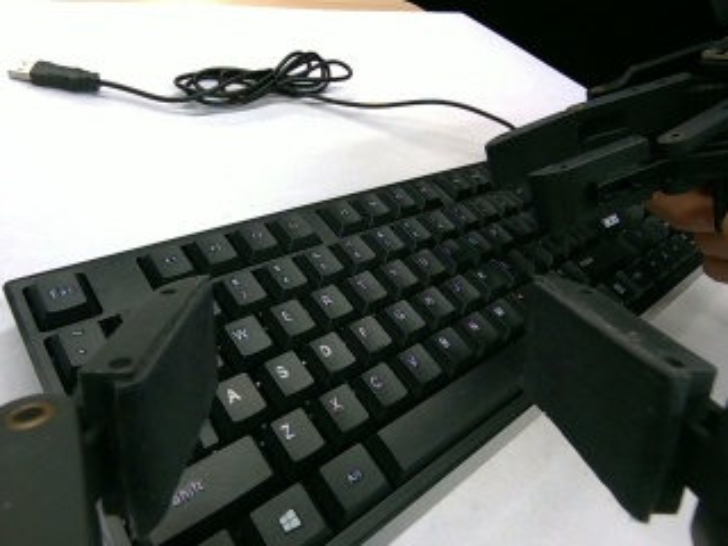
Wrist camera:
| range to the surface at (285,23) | 442 mm |
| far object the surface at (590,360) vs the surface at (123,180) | The surface at (123,180) |
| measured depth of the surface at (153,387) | 70 mm |
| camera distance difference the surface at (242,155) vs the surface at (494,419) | 91 mm |
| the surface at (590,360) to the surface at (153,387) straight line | 68 mm |
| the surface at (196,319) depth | 89 mm |
